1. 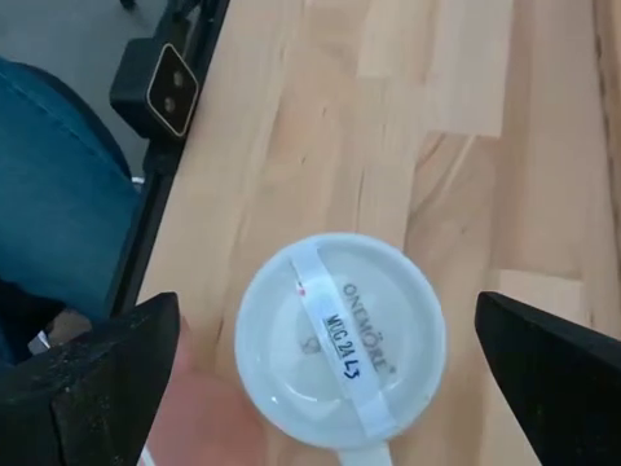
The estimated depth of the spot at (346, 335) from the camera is 0.126 metres.
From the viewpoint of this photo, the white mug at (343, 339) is 0.126 metres away.
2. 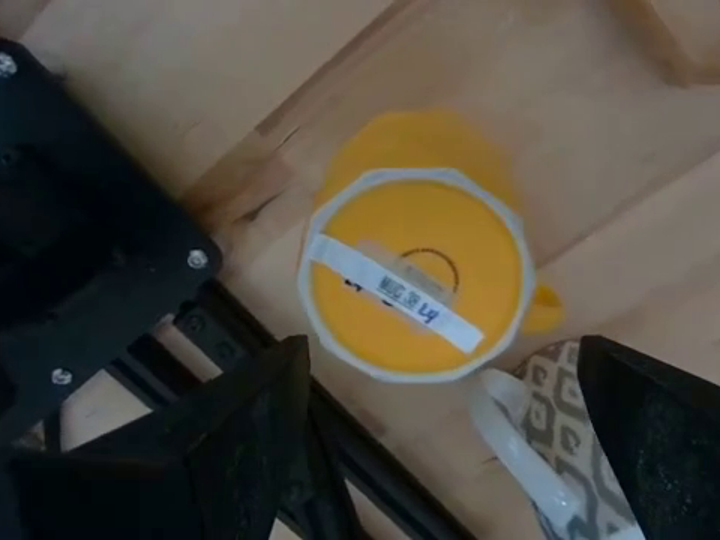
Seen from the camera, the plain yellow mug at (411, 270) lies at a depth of 0.144 metres.
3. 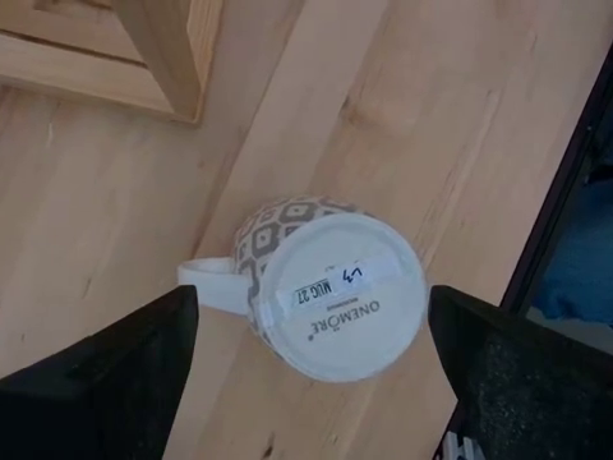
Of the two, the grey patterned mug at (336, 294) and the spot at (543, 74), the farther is the spot at (543, 74).
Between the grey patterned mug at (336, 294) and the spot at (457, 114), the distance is 0.171 metres.
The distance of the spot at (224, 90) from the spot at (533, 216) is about 0.216 metres.
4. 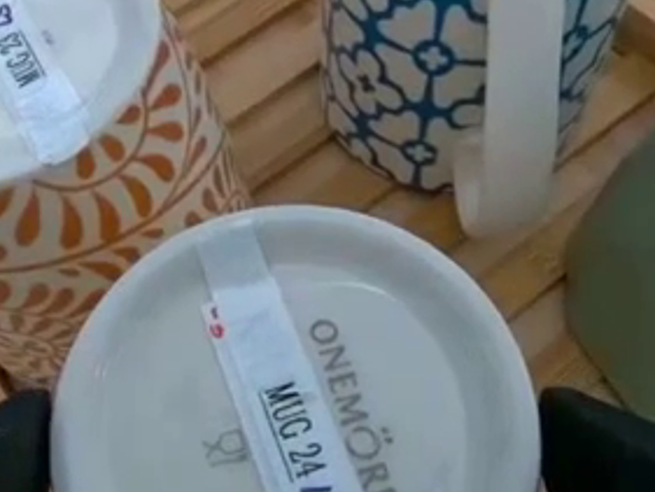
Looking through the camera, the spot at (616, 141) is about 0.248 metres away.
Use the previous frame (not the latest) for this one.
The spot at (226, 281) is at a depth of 0.164 metres.
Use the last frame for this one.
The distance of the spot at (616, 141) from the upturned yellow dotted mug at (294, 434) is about 0.185 metres.
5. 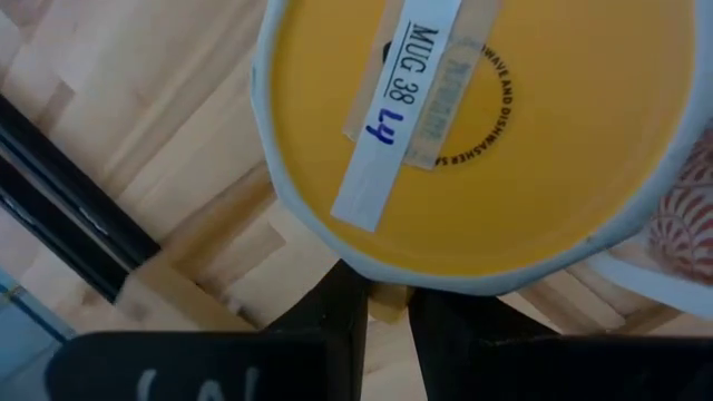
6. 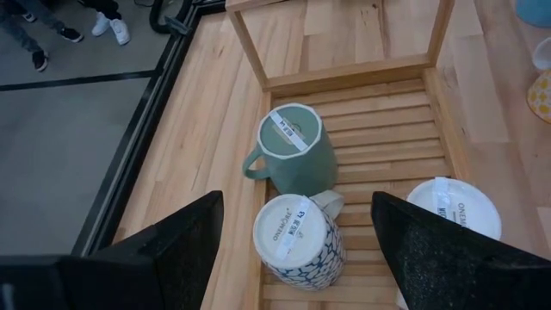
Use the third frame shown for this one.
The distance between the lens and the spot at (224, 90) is 0.243 metres.
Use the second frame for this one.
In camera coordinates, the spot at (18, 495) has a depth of 0.038 metres.
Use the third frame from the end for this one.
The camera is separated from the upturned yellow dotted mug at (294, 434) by 0.099 metres.
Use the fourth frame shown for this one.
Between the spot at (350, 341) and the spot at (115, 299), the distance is 0.034 metres.
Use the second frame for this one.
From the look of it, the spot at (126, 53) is 0.224 metres from the camera.
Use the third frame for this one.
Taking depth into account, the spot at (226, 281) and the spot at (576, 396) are 0.124 metres apart.
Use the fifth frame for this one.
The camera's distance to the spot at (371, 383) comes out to 0.322 metres.
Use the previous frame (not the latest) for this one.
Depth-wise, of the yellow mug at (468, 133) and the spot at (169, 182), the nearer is the yellow mug at (468, 133).
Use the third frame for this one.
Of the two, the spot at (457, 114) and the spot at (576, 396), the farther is the spot at (457, 114).
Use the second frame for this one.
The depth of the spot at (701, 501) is 0.065 metres.
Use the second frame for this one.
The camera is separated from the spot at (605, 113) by 0.212 metres.
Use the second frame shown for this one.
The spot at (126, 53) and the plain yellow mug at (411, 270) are 0.172 metres apart.
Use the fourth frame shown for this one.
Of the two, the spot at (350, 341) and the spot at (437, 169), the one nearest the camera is the spot at (350, 341).
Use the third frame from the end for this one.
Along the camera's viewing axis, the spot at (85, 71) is 0.131 metres out.
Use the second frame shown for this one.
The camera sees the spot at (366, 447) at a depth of 0.280 metres.
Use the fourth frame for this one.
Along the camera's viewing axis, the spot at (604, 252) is 0.194 metres out.
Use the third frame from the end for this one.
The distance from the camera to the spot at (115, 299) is 0.105 metres.
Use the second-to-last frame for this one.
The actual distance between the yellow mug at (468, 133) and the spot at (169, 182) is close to 0.268 metres.
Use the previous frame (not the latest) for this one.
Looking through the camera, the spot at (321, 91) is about 0.062 metres away.
